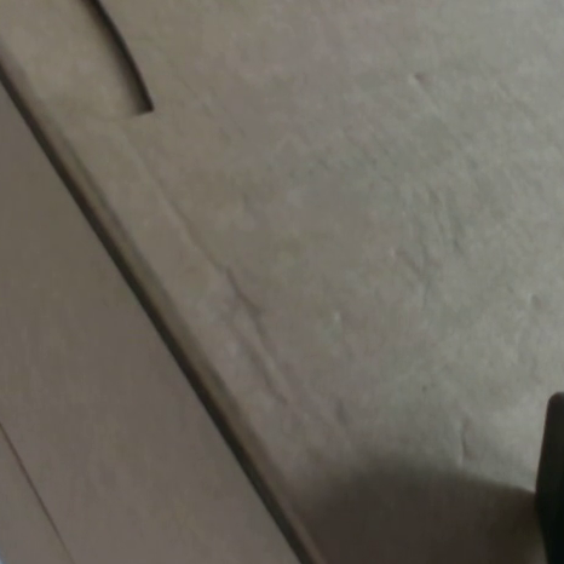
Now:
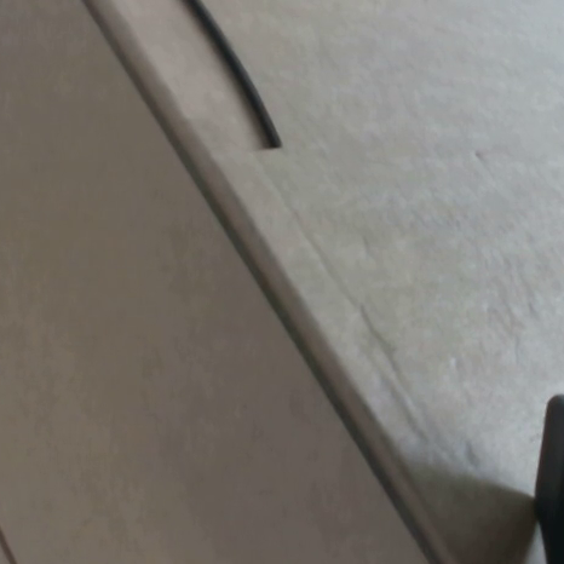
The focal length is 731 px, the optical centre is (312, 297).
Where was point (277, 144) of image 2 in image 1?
[151, 107]
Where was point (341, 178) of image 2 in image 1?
[227, 133]
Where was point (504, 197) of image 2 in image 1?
[444, 122]
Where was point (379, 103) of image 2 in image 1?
[292, 40]
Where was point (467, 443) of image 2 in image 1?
[337, 402]
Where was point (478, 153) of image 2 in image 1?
[419, 75]
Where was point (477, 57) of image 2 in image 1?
out of view
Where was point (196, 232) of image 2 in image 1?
[61, 213]
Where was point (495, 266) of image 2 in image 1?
[415, 203]
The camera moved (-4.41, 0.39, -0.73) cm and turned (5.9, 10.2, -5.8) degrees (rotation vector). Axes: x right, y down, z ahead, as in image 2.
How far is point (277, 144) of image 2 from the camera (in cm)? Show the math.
Match in image 1: (151, 107)
Lens distortion: small
With the camera's turn undone = (151, 107) rotated by (-5.9, -10.2, 5.8) degrees = (30, 155)
Parallax in x = 30 - 277 = -247 px
Pixels from centre = 30 - 312 = -282 px
Depth = (focal length * move right - pixels from centre * move ahead) / parallax = (731 * (-4.41) - (-282) * (-0.73)) / (-247) = (-3223.71 - 205.86) / (-247) = -3429.57 / (-247) = 13.9 cm
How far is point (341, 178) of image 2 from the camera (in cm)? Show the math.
Match in image 1: (227, 133)
Lens distortion: small
With the camera's turn undone = (227, 133) rotated by (-5.9, -10.2, 5.8) degrees = (108, 192)
Parallax in x = 108 - 341 = -233 px
Pixels from centre = 108 - 312 = -204 px
Depth = (focal length * move right - pixels from centre * move ahead) / parallax = (731 * (-4.41) - (-204) * (-0.73)) / (-233) = (-3223.71 - 148.92) / (-233) = -3372.63 / (-233) = 14.5 cm
